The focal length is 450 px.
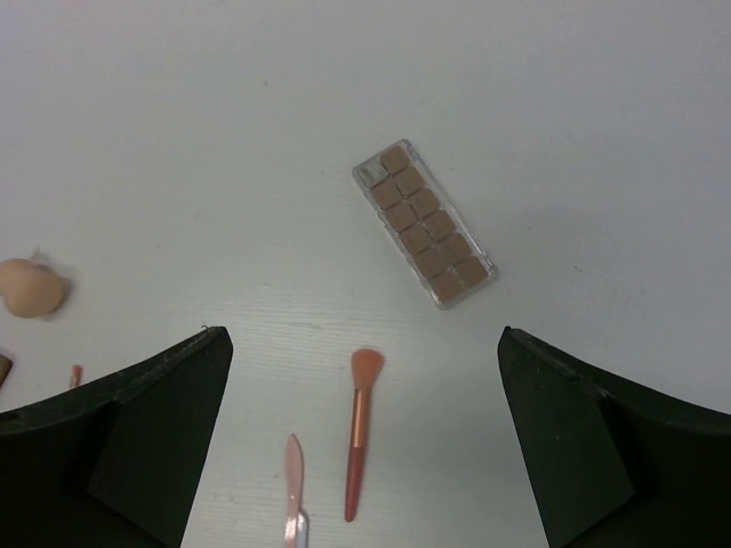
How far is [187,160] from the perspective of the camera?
1.243ft

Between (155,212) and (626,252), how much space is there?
0.369m

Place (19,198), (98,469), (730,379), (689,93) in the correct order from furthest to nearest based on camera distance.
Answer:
1. (19,198)
2. (689,93)
3. (730,379)
4. (98,469)

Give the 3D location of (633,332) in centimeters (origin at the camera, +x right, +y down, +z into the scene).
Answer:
(19.2, 4.3, 31.5)

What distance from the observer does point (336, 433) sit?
322 mm

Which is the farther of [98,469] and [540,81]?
[540,81]

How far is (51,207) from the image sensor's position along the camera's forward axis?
1.258ft

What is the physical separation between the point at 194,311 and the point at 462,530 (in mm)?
250

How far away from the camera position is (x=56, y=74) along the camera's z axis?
41.1 cm

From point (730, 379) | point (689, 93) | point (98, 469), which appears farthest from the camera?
point (689, 93)

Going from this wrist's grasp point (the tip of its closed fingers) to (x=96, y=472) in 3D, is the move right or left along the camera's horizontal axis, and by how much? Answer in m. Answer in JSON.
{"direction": "left", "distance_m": 0.046}

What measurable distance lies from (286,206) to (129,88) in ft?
0.620

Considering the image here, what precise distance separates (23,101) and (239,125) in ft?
0.694

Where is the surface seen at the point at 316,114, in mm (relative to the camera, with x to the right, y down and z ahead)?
(-37, -131, 375)

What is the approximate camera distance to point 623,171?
339 mm

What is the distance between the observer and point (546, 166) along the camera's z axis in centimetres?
34.6

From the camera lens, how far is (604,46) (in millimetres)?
361

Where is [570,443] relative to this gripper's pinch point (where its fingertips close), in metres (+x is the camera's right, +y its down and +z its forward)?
(0.044, 0.015, -0.055)

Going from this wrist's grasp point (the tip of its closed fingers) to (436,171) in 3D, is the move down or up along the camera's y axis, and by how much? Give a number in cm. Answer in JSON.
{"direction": "up", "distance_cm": 10.0}

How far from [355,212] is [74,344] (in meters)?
0.248

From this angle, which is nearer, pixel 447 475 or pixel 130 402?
pixel 130 402

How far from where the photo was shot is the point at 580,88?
0.356 m

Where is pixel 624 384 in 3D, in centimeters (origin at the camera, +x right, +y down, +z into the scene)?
(5.3, 2.3, 9.0)

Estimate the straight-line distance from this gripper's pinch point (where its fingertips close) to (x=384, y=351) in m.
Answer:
0.186

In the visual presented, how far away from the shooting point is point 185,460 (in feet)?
0.370

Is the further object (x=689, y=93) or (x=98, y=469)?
(x=689, y=93)

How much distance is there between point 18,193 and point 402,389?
37.0cm
